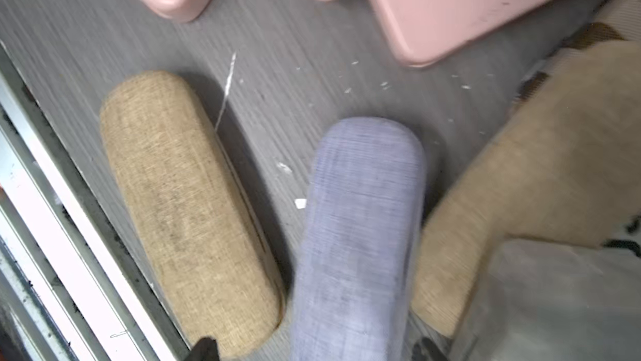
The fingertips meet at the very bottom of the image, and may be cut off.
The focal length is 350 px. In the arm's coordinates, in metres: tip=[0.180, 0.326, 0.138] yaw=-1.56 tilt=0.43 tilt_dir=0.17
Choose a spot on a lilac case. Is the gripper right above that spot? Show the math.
Lilac case: pixel (359, 261)
Spot straight below the gripper: (339, 253)
Offset right in the picture ≈ 0.010 m
Offset up in the picture ≈ -0.003 m
Picture right, in the arm's axes = (cos(yaw), sin(yaw)) = (cos(-1.56), sin(-1.56)) = (0.011, -1.000)
Picture up, in the arm's axes = (-sin(yaw), cos(yaw)) = (1.000, 0.011)
Move = offset right × picture right + offset up × picture up = 0.010 × (0.011, -1.000) + (-0.003) × (1.000, 0.011) = (-0.003, -0.010) m
New position = tip + move = (0.180, 0.326) + (-0.003, -0.010) = (0.177, 0.316) m
Length of the move = √((-0.003)² + (-0.010)²) = 0.010 m
Lined up (within 0.02 m)? 0.010 < 0.02, so yes
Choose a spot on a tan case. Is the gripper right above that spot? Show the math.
Tan case: pixel (186, 208)
Spot straight below the gripper: (339, 253)
Offset right in the picture ≈ -0.084 m
Offset up in the picture ≈ 0.019 m
Picture right, in the arm's axes = (cos(yaw), sin(yaw)) = (cos(-1.56), sin(-1.56)) = (0.011, -1.000)
Picture up, in the arm's axes = (-sin(yaw), cos(yaw)) = (1.000, 0.011)
Move = offset right × picture right + offset up × picture up = -0.084 × (0.011, -1.000) + 0.019 × (1.000, 0.011) = (0.018, 0.084) m
New position = tip + move = (0.180, 0.326) + (0.018, 0.084) = (0.198, 0.410) m
Length of the move = √(0.018² + 0.084²) = 0.086 m
Lined up (within 0.02 m)? 0.086 ≥ 0.02, so no
